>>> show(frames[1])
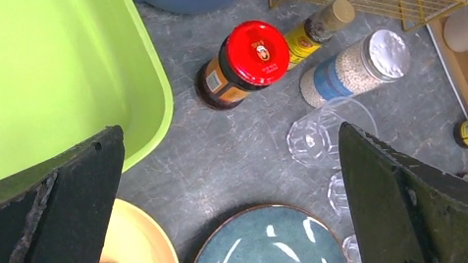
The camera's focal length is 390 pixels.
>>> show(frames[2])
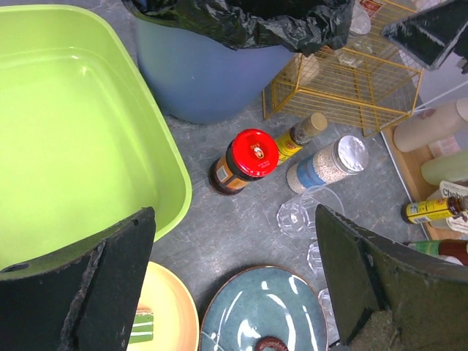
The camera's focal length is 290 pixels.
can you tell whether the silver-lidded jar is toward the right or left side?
right
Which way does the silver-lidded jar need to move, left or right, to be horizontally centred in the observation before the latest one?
left
